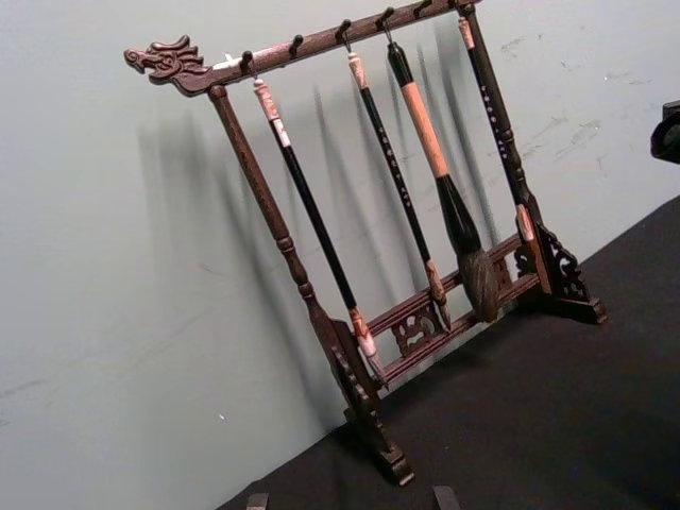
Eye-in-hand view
<question>What's the distance to the spot at pixel [95, 353] from the camera position? Use inches. Leave out the unit.</question>
<answer>16.3</answer>
<question>What's the camera depth reading for the spot at pixel [556, 147]? Use inches. Leave out the unit.</question>
<answer>22.4</answer>
<question>Report the point-to-point distance between the spot at pixel [359, 422] and the spot at pixel [95, 353]. Use inches. Leave out the unit.</question>
<answer>10.6</answer>
